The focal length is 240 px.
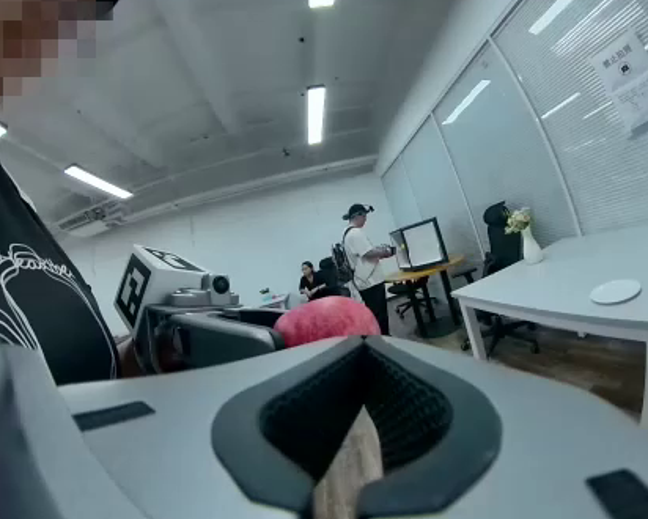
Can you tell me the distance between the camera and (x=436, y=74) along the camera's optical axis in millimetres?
1847

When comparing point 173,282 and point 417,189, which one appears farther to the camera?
point 417,189

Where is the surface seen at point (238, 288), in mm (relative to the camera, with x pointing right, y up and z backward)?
(-1606, -560, -4503)

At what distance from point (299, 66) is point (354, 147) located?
2.025 metres

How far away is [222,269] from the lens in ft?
14.870

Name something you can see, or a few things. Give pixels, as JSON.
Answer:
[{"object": "plate", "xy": [615, 290]}]

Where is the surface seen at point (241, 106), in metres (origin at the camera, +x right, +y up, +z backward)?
(-1.413, 2.374, -3.317)

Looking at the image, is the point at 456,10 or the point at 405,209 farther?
the point at 405,209

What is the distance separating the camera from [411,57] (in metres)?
2.121

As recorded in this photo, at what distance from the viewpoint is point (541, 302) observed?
0.630 meters

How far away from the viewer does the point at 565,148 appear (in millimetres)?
936

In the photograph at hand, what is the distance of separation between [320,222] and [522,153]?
11.907ft

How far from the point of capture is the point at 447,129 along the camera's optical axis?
2.073 metres

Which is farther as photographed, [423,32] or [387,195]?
[387,195]

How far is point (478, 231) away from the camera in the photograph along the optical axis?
84.52 inches

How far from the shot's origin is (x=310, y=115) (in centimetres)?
270.5

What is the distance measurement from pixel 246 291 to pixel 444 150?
4.019 m

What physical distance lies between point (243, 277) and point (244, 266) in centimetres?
20.6
